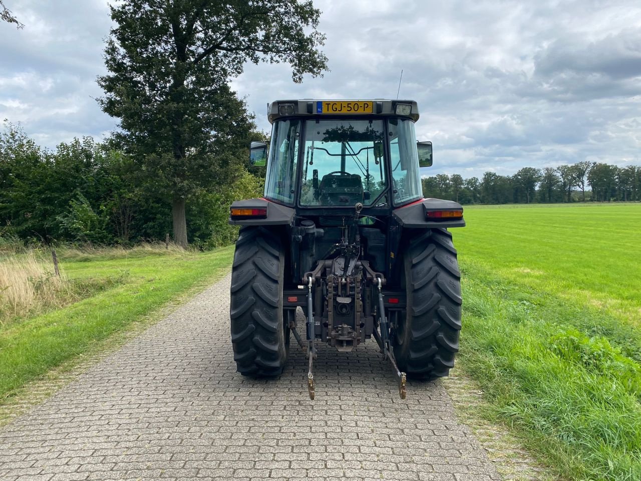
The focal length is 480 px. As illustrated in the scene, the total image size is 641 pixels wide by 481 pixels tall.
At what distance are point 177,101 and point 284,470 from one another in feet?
53.1

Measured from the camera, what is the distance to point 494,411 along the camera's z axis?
3.67 meters

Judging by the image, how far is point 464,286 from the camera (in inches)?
393

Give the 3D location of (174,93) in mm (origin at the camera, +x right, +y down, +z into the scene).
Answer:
(-5140, -5176, 16812)

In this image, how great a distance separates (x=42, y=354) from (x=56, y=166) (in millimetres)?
18360

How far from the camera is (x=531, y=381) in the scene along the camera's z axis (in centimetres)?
411

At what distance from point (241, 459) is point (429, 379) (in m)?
2.03

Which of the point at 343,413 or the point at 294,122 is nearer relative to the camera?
the point at 343,413

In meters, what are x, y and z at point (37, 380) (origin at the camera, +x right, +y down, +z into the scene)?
(-2.75, 1.36, 4.64)

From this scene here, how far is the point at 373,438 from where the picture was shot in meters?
3.29

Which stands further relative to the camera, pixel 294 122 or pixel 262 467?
pixel 294 122

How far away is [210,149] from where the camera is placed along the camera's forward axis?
18.2 meters

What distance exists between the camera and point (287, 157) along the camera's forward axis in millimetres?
4648

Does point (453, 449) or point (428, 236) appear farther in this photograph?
point (428, 236)

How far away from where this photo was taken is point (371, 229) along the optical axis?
4.71 meters

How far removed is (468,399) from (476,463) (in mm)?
1081

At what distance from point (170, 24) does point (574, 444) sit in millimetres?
18398

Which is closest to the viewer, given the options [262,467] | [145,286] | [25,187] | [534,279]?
[262,467]

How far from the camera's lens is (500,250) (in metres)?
20.1

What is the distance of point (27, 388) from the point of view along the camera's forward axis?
4414mm

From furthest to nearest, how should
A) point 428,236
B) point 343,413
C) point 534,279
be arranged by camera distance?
point 534,279
point 428,236
point 343,413

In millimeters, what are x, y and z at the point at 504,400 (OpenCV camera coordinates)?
(1466, 1274, 3814)

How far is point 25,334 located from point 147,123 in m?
12.1
